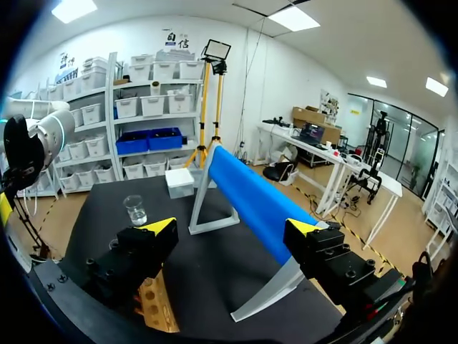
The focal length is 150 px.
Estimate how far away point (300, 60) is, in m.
2.541
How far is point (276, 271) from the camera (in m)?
0.309
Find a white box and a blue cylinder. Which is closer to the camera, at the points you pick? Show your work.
White box: at (179, 183), depth ≈ 55.3 cm
Blue cylinder: at (250, 193), depth ≈ 21.1 cm
Comparison: 21.1 < 55.3
Answer: blue cylinder
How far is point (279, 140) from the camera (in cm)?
305.6
